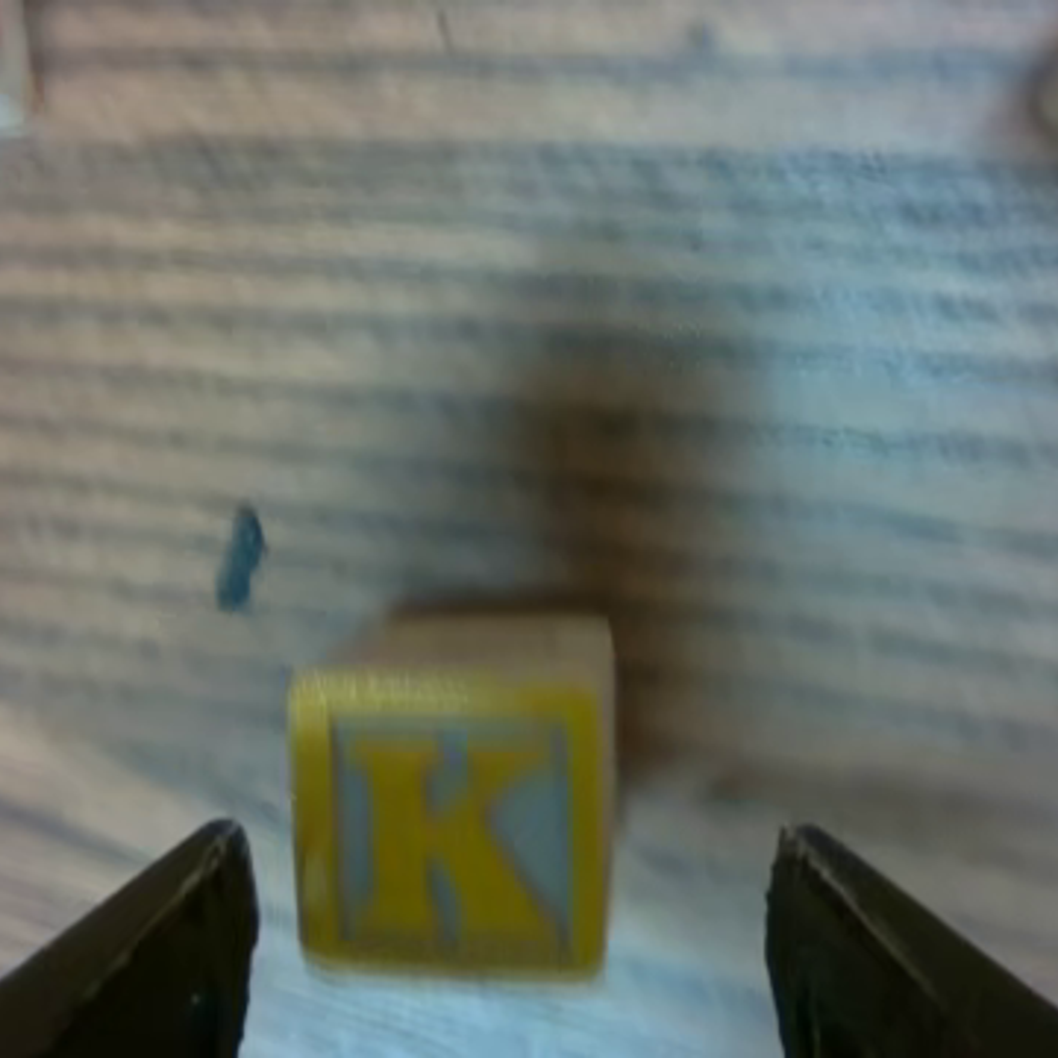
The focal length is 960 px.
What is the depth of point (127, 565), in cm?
12.5
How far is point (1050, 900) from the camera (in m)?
0.111
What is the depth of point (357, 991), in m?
0.124
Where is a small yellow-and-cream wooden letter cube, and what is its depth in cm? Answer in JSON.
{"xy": [451, 721], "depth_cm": 8.7}
